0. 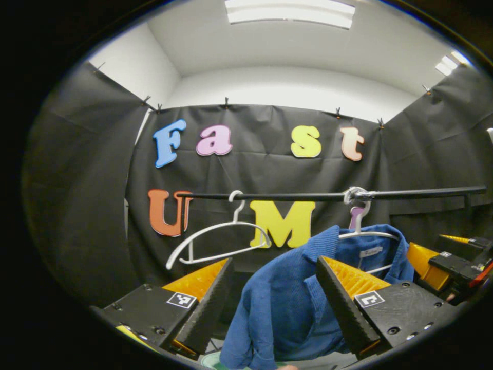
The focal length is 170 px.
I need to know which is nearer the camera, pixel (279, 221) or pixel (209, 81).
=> Pixel (279, 221).
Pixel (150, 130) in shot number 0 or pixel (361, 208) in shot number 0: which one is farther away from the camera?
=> Pixel (150, 130) in shot number 0.
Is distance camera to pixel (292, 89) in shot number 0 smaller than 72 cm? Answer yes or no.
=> No.
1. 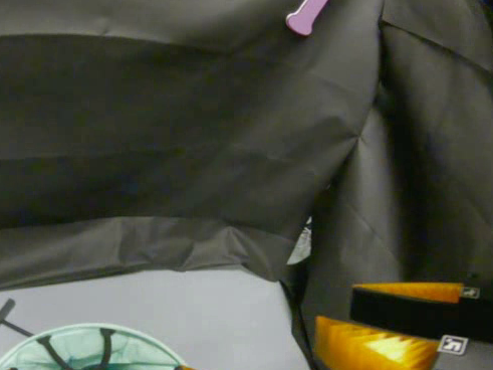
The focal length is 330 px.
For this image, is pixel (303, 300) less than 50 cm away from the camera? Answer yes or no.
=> No.
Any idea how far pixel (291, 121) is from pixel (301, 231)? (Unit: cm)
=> 51.0 cm.
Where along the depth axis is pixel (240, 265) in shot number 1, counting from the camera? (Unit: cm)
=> 122.1 cm.
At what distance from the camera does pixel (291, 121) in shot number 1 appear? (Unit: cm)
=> 88.2 cm.
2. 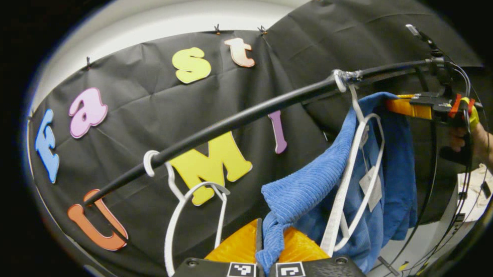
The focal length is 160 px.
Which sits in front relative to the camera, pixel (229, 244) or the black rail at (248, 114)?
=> Pixel (229, 244).
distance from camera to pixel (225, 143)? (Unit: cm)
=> 64.4 cm.
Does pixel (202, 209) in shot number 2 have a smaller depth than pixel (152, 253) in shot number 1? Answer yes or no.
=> Yes.
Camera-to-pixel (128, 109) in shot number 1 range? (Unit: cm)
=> 62.0 cm.
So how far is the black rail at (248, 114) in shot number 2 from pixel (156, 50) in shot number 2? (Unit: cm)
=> 72.7 cm.
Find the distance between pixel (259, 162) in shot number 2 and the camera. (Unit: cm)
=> 70.8 cm.
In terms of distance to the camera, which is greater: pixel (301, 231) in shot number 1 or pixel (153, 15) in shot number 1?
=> Pixel (301, 231) in shot number 1.
